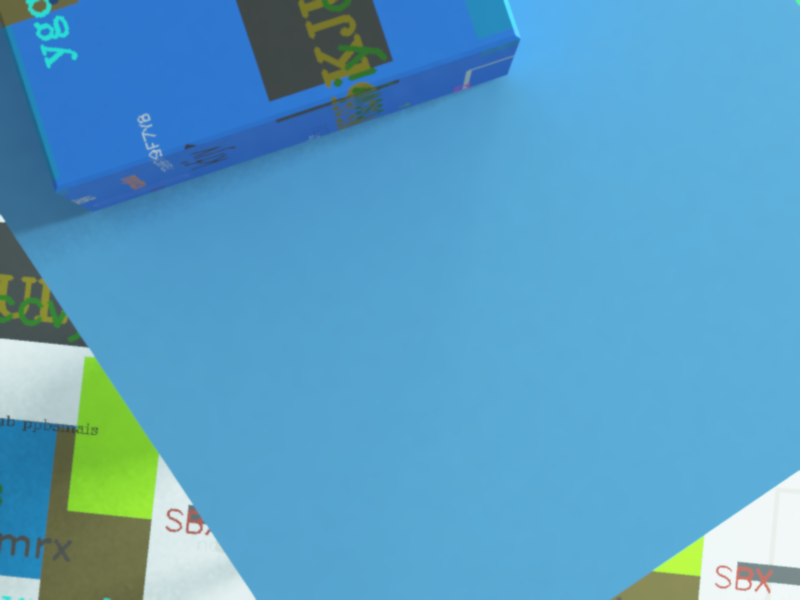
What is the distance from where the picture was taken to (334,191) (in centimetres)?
31.8

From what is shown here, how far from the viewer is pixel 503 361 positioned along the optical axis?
0.317m

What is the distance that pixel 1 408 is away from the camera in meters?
0.921

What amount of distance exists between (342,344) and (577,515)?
5.9 centimetres

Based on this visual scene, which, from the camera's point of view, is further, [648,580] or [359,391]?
[648,580]

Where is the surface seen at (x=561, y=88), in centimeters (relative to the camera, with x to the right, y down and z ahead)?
(3.3, -4.4, 31.9)

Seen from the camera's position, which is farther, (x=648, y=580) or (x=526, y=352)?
(x=648, y=580)

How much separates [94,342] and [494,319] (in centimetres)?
8.2

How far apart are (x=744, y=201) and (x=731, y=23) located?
0.037 metres

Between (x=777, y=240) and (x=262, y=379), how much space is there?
109mm

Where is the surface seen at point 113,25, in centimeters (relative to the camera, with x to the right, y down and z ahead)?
(-5.2, -5.0, 28.3)

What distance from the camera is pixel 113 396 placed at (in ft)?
3.023

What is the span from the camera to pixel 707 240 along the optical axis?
318mm

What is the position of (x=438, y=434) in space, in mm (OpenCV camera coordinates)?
(8, 27, 316)

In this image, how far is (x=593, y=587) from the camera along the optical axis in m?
0.315

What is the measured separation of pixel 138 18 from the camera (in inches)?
11.14

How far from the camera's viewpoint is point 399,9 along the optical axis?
0.283 meters

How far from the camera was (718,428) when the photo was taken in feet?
1.037

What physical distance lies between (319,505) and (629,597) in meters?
0.634

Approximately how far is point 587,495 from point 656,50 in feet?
0.304
